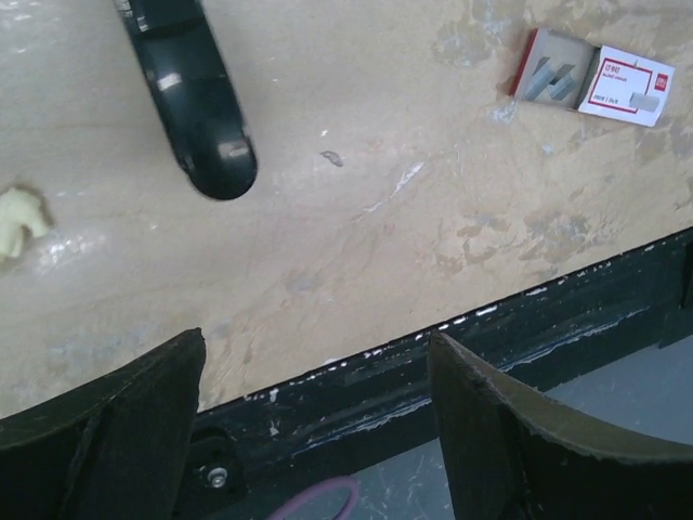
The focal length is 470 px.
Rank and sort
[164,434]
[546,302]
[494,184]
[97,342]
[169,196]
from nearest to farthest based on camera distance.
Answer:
[164,434] → [169,196] → [97,342] → [494,184] → [546,302]

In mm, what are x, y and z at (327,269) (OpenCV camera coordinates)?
(-12, 6, 290)

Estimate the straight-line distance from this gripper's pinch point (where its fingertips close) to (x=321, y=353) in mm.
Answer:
174

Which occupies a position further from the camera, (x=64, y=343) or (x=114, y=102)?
(x=64, y=343)

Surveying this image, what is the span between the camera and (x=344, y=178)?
0.880 feet

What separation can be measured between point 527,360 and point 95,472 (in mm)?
368

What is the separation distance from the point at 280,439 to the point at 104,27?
271 mm

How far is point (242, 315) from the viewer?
0.283 metres

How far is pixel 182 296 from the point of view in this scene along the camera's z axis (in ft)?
0.865

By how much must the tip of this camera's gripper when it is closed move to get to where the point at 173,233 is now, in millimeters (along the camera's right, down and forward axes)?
(-82, -40, 98)

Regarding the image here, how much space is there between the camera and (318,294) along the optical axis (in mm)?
295

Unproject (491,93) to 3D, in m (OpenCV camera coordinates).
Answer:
(0.086, -0.099, 0.278)

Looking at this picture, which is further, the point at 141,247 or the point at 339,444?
the point at 339,444

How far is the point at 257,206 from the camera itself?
0.256 meters

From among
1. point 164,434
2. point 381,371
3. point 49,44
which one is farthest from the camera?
point 381,371

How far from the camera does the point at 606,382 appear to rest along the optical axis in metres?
0.447

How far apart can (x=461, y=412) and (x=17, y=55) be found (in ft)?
0.722

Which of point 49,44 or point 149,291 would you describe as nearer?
point 49,44

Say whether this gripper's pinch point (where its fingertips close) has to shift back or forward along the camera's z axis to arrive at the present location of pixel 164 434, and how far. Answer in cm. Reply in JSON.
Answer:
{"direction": "back", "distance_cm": 3.8}

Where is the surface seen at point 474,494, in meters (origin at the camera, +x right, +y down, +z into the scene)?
(0.027, 0.050, 0.098)

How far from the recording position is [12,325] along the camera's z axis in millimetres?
237

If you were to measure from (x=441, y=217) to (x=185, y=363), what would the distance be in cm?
21.4

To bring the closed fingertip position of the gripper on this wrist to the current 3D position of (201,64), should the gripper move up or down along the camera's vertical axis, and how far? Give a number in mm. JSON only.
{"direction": "up", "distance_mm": 94}

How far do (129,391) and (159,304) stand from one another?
0.180 m

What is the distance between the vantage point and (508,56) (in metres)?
0.272

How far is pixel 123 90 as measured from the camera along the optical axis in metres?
0.211

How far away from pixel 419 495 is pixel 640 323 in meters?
0.255
